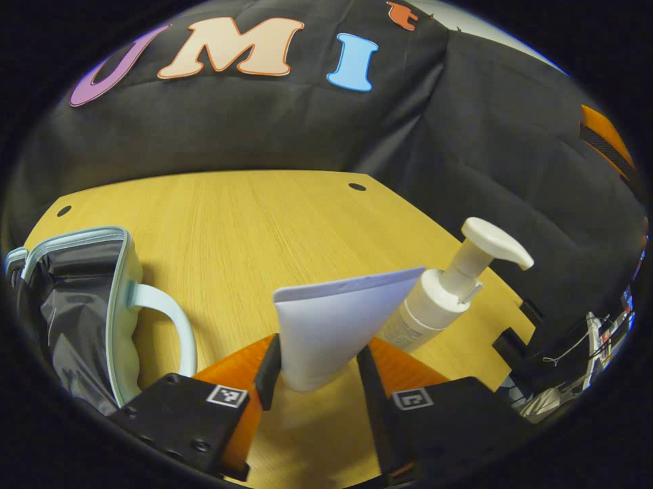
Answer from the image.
In camera coordinates, the point at (x=292, y=255) has a depth of 301 mm.
From the viewpoint of this photo, the point at (x=352, y=354) is 103 mm away.
Relative to the camera, the point at (x=403, y=222) sits at a depth of 459 mm.
Along the camera's viewing axis, the point at (x=226, y=348) is 168 mm out.
